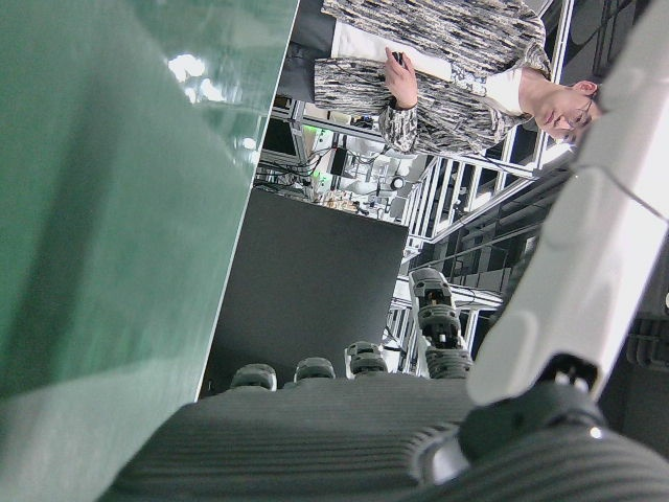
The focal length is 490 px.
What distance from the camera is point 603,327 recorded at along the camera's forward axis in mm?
80

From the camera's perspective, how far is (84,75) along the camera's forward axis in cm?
12.0

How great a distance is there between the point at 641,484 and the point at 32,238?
0.132 m

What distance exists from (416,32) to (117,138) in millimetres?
1369

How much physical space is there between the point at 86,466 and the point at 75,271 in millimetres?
73

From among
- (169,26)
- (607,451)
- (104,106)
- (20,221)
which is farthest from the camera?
(169,26)

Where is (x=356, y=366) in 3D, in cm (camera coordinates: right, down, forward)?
(1.0, 5.1, 22.3)

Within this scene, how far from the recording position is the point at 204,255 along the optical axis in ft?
0.758

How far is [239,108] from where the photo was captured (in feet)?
0.779

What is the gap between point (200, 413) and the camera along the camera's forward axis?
108 mm

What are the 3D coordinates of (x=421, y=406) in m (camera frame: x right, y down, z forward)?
(0.018, 0.033, 0.104)

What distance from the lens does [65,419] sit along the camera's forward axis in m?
0.144

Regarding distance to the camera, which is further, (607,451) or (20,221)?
(20,221)

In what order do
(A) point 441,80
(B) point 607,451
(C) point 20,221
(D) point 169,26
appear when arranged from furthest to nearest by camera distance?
(A) point 441,80
(D) point 169,26
(C) point 20,221
(B) point 607,451

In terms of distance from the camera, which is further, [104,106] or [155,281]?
[155,281]

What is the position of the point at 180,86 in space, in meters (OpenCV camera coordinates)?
(-0.055, -0.059, 0.170)

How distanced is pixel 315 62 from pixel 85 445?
1.369 m

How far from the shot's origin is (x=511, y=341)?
0.275 ft

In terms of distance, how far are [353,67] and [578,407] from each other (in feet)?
4.657

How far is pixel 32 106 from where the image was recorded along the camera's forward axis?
0.345 feet

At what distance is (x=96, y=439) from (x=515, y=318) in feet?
0.485

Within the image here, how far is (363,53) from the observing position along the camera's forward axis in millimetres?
1360

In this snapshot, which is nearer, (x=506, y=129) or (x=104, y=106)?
(x=104, y=106)
